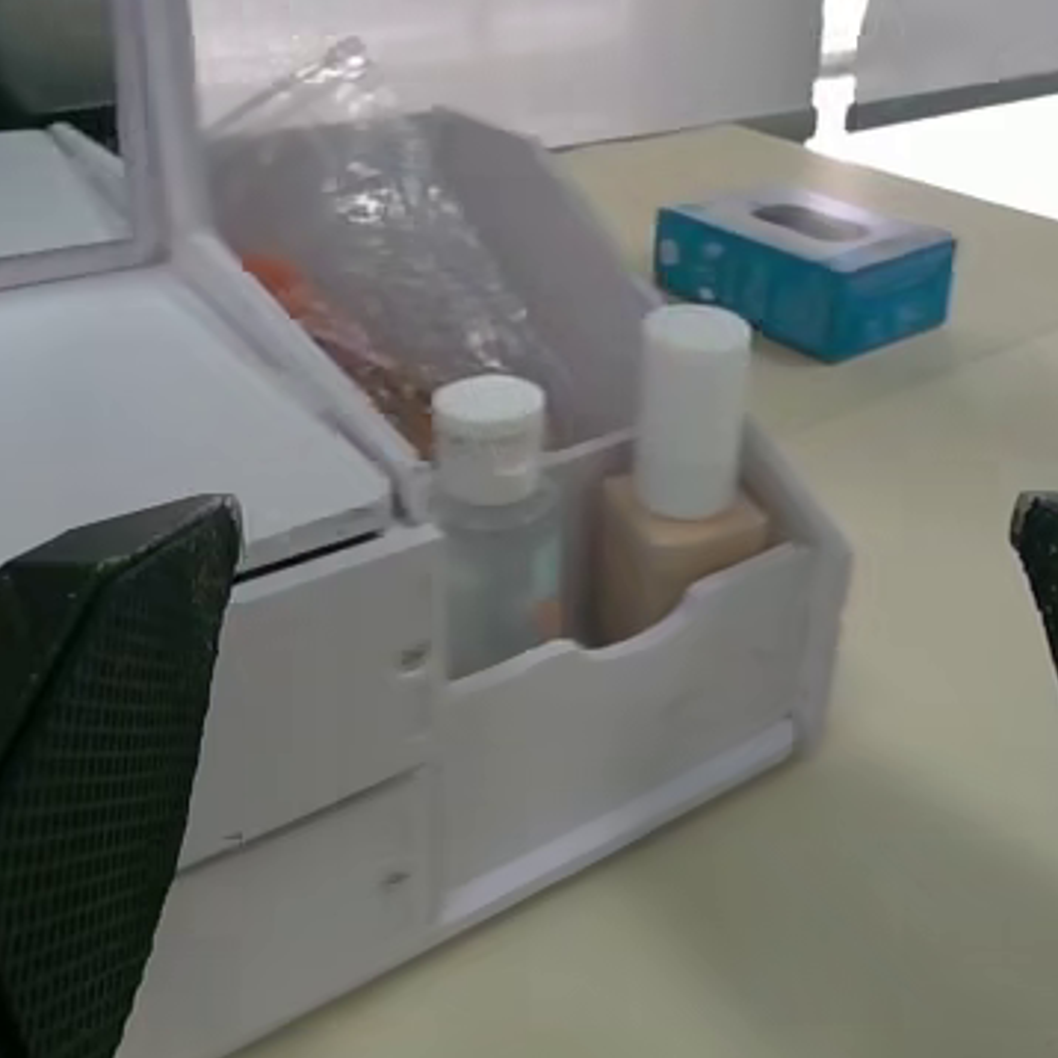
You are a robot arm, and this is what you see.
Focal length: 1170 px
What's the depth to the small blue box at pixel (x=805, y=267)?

approximately 52.3 cm

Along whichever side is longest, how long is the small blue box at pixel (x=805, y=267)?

approximately 14.9 cm

